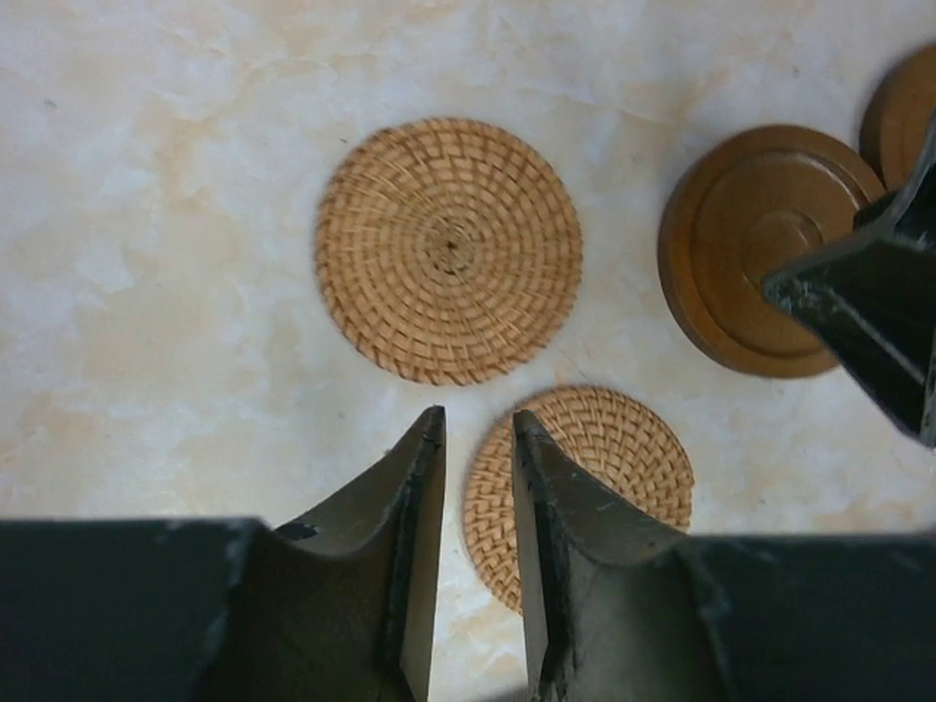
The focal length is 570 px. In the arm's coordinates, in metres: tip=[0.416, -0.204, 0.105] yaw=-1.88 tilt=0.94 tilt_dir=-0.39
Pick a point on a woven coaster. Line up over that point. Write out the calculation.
Woven coaster: at (449, 234)
Going straight down, the gripper lands at: (457, 413)
Error right in the picture ≈ -0.004 m
Error up in the picture ≈ 0.071 m
Picture right, in the arm's axes = (cos(yaw), sin(yaw)) = (cos(-1.88), sin(-1.88)) = (-0.304, -0.953)
Picture up, in the arm's axes = (-sin(yaw), cos(yaw)) = (0.953, -0.304)
Move = error right · picture right + error up · picture up = -0.004 · (-0.304, -0.953) + 0.071 · (0.953, -0.304) = (0.069, -0.018) m
Goal = tip + move = (0.416, -0.204) + (0.069, -0.018) = (0.485, -0.222) m
Length of the move = √(0.069² + (-0.018)²) = 0.071 m
Lined up before moving (within 0.02 m)? 0.071 ≥ 0.02, so no
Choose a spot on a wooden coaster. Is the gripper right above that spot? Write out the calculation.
Wooden coaster: at (901, 108)
Going straight down, the gripper lands at: (457, 413)
Error right in the picture ≈ 0.196 m
Error up in the picture ≈ 0.134 m
Picture right, in the arm's axes = (cos(yaw), sin(yaw)) = (cos(-1.88), sin(-1.88)) = (-0.304, -0.953)
Picture up, in the arm's axes = (-sin(yaw), cos(yaw)) = (0.953, -0.304)
Move = error right · picture right + error up · picture up = 0.196 · (-0.304, -0.953) + 0.134 · (0.953, -0.304) = (0.068, -0.228) m
Goal = tip + move = (0.416, -0.204) + (0.068, -0.228) = (0.484, -0.432) m
Length of the move = √(0.068² + (-0.228)²) = 0.238 m
Lined up (within 0.02 m)? 0.238 ≥ 0.02, so no
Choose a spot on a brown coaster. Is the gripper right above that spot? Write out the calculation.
Brown coaster: at (778, 190)
Going straight down, the gripper lands at: (457, 413)
Error right in the picture ≈ 0.138 m
Error up in the picture ≈ 0.096 m
Picture right, in the arm's axes = (cos(yaw), sin(yaw)) = (cos(-1.88), sin(-1.88)) = (-0.304, -0.953)
Picture up, in the arm's axes = (-sin(yaw), cos(yaw)) = (0.953, -0.304)
Move = error right · picture right + error up · picture up = 0.138 · (-0.304, -0.953) + 0.096 · (0.953, -0.304) = (0.050, -0.161) m
Goal = tip + move = (0.416, -0.204) + (0.050, -0.161) = (0.466, -0.365) m
Length of the move = √(0.050² + (-0.161)²) = 0.169 m
Lined up (within 0.02 m)? 0.169 ≥ 0.02, so no
